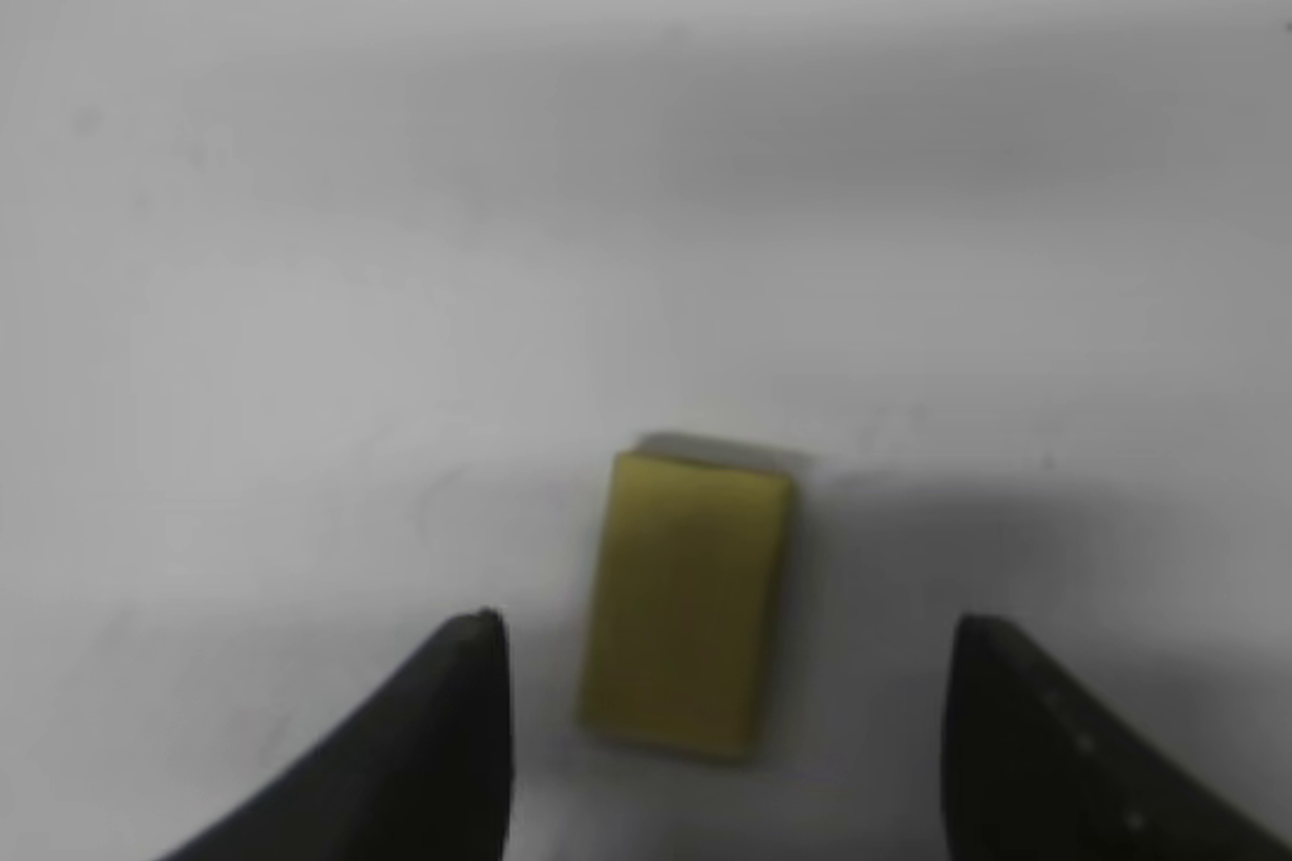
What length does the eraser have (centimeters)? Round it. Tell me briefly. Answer: I'd guess 4 cm.
the eraser, width
(Unit: centimeters) Round it. Tell me briefly. Answer: Roughly 2 cm.
